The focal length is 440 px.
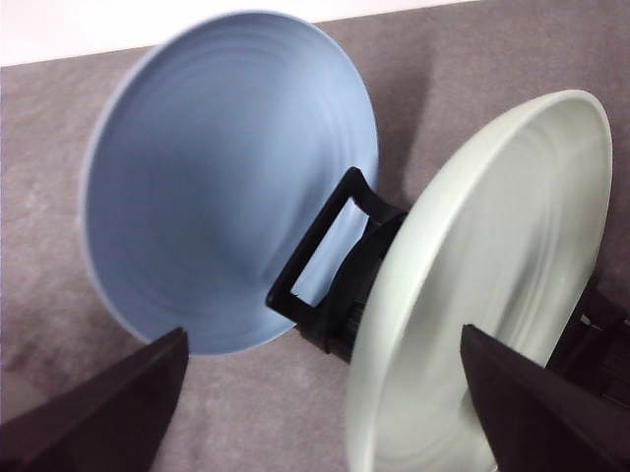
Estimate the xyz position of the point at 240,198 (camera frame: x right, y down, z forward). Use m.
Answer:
(-0.052, -0.023, 0.276)

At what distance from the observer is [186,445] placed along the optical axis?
13.07 inches

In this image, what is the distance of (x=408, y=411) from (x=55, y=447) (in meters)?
0.138

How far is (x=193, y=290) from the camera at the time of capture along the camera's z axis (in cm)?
26.4

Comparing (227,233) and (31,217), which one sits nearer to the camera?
(227,233)

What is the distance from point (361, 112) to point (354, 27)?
0.187 meters

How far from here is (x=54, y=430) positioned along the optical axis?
75mm

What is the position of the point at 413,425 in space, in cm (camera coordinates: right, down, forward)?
(3.8, 8.0, 18.8)

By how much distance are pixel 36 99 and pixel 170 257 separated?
0.457 metres

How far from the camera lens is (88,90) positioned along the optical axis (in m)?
0.535

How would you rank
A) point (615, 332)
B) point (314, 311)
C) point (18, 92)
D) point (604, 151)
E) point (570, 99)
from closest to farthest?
point (570, 99) → point (604, 151) → point (615, 332) → point (314, 311) → point (18, 92)

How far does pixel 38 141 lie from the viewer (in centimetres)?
52.8

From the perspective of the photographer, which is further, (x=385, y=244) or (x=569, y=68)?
(x=569, y=68)

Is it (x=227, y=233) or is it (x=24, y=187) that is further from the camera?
(x=24, y=187)

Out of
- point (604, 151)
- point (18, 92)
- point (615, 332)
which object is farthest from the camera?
point (18, 92)

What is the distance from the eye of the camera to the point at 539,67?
362 mm

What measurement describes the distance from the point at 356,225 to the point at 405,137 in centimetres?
10.0

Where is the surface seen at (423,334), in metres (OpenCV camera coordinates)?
(0.040, 0.040, 0.179)

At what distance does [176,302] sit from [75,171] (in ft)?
1.040

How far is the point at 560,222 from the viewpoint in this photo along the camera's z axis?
24.3 centimetres

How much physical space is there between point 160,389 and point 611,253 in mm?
297

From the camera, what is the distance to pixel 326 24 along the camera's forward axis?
455mm

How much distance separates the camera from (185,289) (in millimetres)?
259
